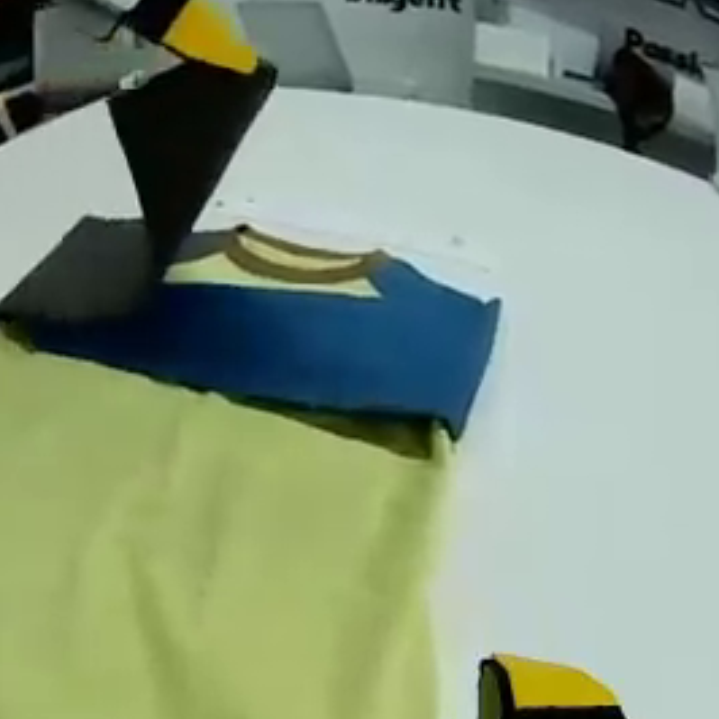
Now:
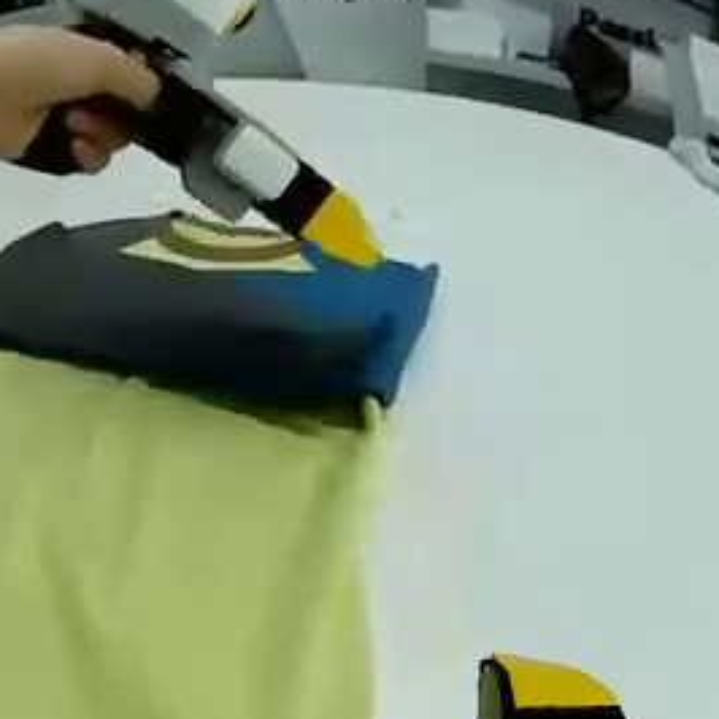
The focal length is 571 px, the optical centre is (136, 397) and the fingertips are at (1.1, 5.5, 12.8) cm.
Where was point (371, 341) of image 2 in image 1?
[440, 372]
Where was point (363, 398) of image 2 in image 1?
[432, 429]
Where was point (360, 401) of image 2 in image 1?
[430, 431]
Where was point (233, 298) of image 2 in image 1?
[304, 319]
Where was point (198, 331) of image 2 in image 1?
[271, 350]
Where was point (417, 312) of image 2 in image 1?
[483, 344]
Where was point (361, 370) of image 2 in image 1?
[431, 401]
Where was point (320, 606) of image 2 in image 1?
[392, 631]
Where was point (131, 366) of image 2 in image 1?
[205, 381]
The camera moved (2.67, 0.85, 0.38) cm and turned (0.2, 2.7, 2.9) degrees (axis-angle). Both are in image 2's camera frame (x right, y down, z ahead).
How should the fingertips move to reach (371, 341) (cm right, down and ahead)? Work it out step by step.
In image 1: (440, 372)
Lens distortion: too large to triangulate
Estimated depth ≈ 29.0 cm
Right of the camera ≈ 12.7 cm
Down from the camera ≈ -3.0 cm
Offset = (right, down, depth) - fingertips = (12.7, -3.0, 29.0) - (1.1, 5.5, 12.8) = (11.6, -8.5, 16.2) cm
Between the fingers? no
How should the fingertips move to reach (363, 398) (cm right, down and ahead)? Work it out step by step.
In image 1: (432, 429)
Lens distortion: too large to triangulate
Estimated depth ≈ 26.3 cm
Right of the camera ≈ 11.1 cm
Down from the camera ≈ 0.1 cm
Offset = (right, down, depth) - fingertips = (11.1, 0.1, 26.3) - (1.1, 5.5, 12.8) = (10.0, -5.4, 13.5) cm
Between the fingers? no
